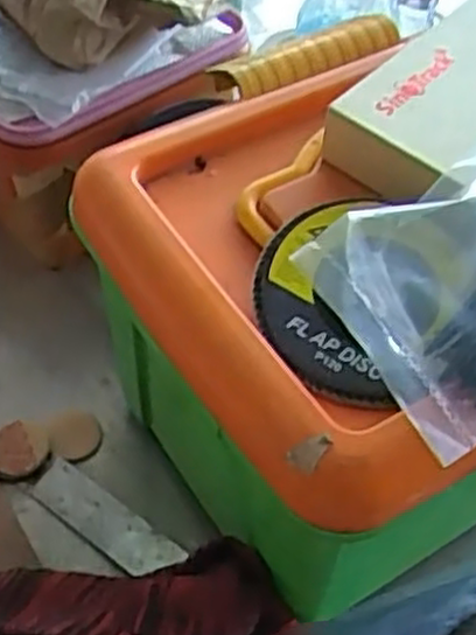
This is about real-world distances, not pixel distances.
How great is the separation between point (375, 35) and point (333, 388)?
21.2 cm

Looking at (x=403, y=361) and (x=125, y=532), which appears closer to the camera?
(x=403, y=361)

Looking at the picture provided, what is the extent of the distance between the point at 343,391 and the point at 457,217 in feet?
0.268

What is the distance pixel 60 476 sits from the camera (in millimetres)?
500

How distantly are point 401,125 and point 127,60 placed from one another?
0.749 ft

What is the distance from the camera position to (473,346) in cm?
31.9

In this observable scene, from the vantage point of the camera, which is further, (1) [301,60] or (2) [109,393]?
(2) [109,393]

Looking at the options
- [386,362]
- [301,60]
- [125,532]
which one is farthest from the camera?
[125,532]

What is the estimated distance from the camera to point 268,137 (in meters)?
0.419

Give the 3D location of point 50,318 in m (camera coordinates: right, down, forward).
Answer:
(-0.123, 0.001, 0.583)

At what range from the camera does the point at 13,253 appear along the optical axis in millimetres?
606

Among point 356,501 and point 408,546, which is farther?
point 408,546

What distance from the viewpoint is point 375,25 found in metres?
0.462

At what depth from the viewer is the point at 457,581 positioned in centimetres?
46.7

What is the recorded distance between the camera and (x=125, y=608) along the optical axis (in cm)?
41.0

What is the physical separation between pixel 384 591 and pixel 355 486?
0.184m

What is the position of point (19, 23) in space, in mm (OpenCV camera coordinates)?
(-127, -171, 523)

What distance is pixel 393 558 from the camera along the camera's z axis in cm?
46.6

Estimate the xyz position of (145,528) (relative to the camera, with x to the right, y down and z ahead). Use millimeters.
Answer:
(-51, 115, 478)

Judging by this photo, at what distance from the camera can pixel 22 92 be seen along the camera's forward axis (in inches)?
19.92

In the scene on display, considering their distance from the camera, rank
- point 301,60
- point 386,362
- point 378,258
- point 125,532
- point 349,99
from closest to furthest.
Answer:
point 386,362 < point 378,258 < point 349,99 < point 301,60 < point 125,532

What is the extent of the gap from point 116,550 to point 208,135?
8.97 inches

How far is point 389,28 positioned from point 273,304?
194 millimetres
